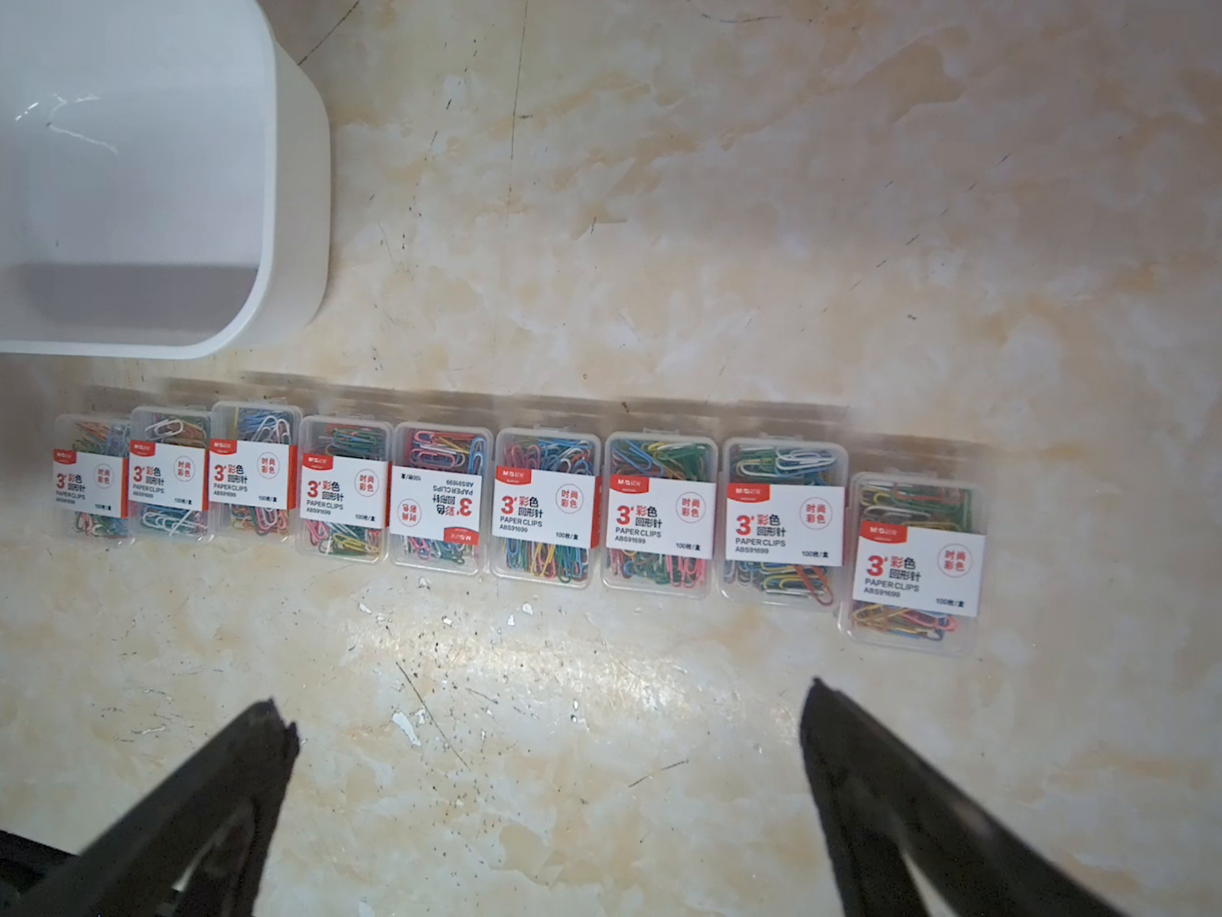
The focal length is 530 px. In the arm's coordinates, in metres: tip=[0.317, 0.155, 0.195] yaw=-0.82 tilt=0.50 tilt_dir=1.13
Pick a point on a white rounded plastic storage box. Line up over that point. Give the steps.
White rounded plastic storage box: at (94, 125)
Going straight down, the gripper lands at: (616, 541)
Error right in the picture ~ -0.315 m
Error up in the picture ~ 0.217 m
Picture right, in the arm's axes = (cos(yaw), sin(yaw)) = (cos(-0.82), sin(-0.82)) = (0.682, -0.731)
Picture up, in the arm's axes = (-sin(yaw), cos(yaw)) = (0.731, 0.682)
Move = error right * picture right + error up * picture up = -0.315 * (0.682, -0.731) + 0.217 * (0.731, 0.682) = (-0.056, 0.378) m
New position = tip + move = (0.317, 0.155) + (-0.056, 0.378) = (0.261, 0.533) m
Distance to move = sqrt((-0.056)**2 + 0.378**2) = 0.382 m
Lined up to begin with (within 0.02 m)? 0.382 >= 0.02, so no
